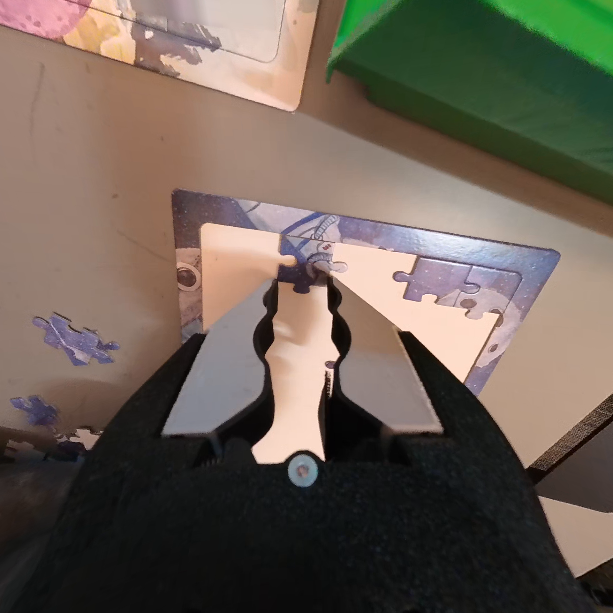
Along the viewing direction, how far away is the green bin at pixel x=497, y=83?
about 5.2 centimeters

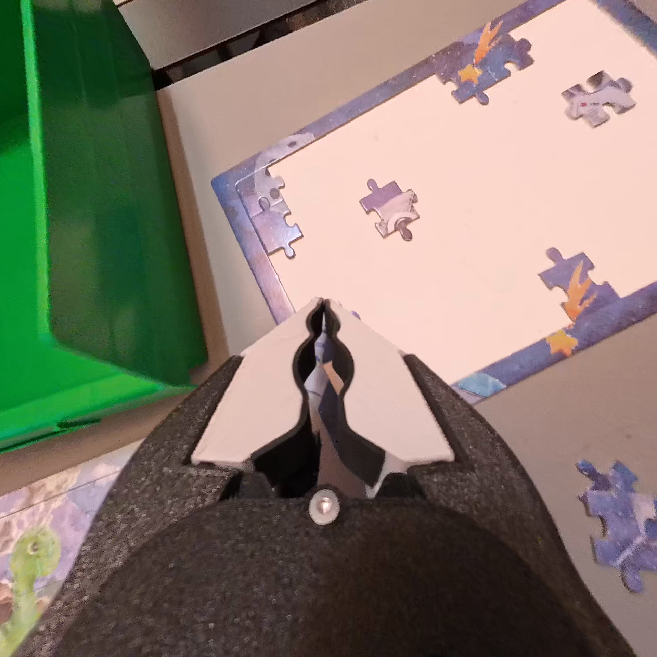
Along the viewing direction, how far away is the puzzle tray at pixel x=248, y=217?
about 19.3 centimeters

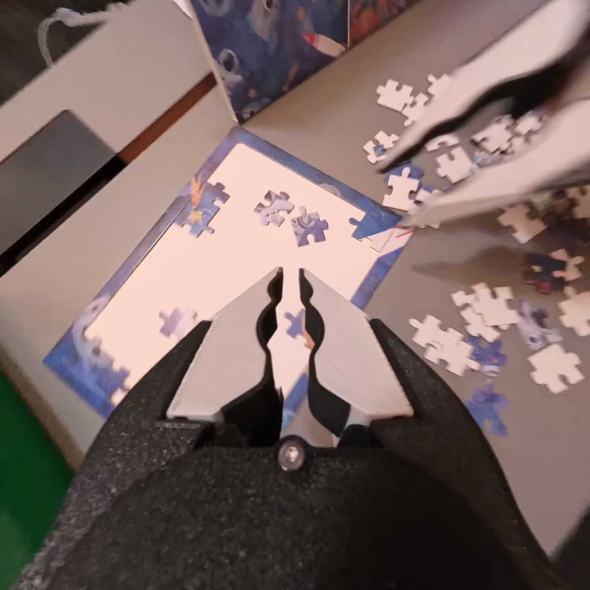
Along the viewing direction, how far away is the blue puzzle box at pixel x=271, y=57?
about 23.5 centimeters

